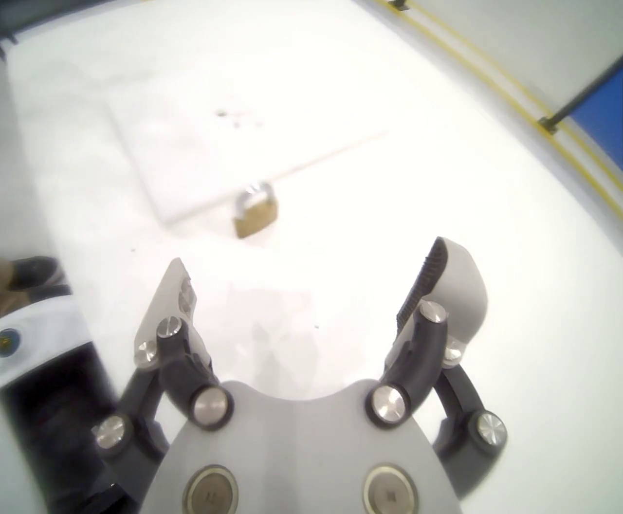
Prompt: What is the direct line distance between pixel [77, 155] and pixel [499, 109] in centimetres? Digits only.
Response: 201.1

Prompt: Not the pixel distance, the real one: how far is pixel [301, 338] from pixel [368, 248] in centimetres? Digits only.
Response: 11.1

Prompt: Between pixel [77, 155] and pixel [499, 109], which is further from where the shot was taken?
Response: pixel [499, 109]

Prompt: Of pixel [301, 338] and pixel [545, 105], is the latter farther from the camera? Answer yes or no.
Response: Yes.

Prompt: Say which is nearer to the lens: pixel [310, 385] or pixel [368, 248].
Response: pixel [310, 385]

